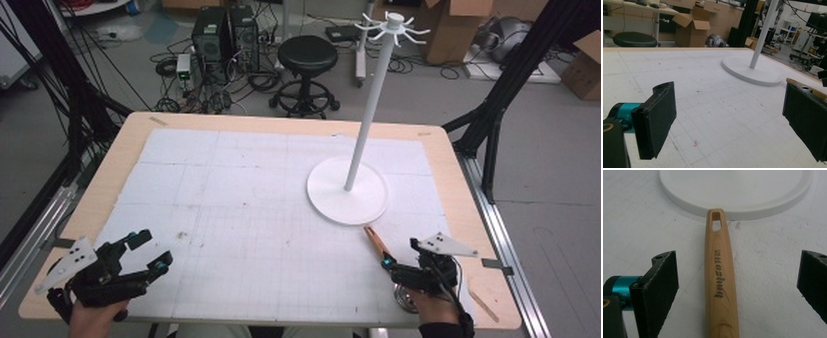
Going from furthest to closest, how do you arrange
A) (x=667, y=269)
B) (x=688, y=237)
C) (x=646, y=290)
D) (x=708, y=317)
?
(x=688, y=237) > (x=708, y=317) > (x=667, y=269) > (x=646, y=290)

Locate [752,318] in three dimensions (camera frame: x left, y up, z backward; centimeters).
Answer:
(-2.8, -4.9, -13.3)

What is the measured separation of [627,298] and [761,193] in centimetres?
18.3

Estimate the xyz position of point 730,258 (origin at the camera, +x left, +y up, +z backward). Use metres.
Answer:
(-0.013, -0.004, -0.144)

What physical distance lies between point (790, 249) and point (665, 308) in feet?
0.43

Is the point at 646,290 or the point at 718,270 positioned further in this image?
the point at 718,270

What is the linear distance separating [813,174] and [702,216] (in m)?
0.15

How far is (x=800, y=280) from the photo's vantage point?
99 mm

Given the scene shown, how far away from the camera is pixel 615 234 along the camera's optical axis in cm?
19.3

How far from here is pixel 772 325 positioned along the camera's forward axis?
13.0 cm

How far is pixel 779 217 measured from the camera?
195 mm

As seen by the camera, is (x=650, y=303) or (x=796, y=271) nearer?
(x=650, y=303)

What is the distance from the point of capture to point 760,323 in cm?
13.1

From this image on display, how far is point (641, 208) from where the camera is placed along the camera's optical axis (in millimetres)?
217

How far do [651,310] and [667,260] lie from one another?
0.086ft

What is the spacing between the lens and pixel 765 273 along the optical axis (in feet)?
0.51

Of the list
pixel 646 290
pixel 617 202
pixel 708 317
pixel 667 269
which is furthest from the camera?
pixel 617 202

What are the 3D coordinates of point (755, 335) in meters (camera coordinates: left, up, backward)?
(-0.029, -0.059, -0.126)

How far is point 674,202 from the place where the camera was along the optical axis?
21.6 cm

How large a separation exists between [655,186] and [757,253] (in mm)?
169

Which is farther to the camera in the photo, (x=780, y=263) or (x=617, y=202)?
(x=617, y=202)

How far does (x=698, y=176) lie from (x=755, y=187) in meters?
0.07

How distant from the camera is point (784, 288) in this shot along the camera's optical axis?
14.6 centimetres
